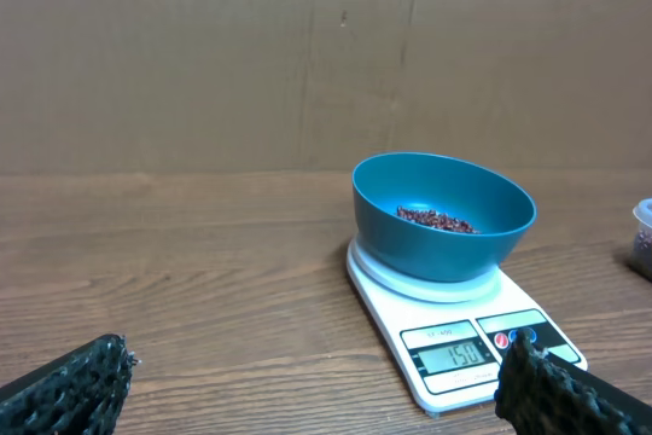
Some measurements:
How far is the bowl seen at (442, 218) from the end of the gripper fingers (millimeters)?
around 359 mm
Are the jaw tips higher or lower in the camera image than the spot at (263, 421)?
higher
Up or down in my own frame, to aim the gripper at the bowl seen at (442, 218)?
down
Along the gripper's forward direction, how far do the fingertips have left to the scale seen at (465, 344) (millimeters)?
around 164 mm
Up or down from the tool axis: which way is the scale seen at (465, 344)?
down
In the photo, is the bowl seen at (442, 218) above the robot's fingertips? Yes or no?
yes
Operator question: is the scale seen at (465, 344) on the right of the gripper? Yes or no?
yes
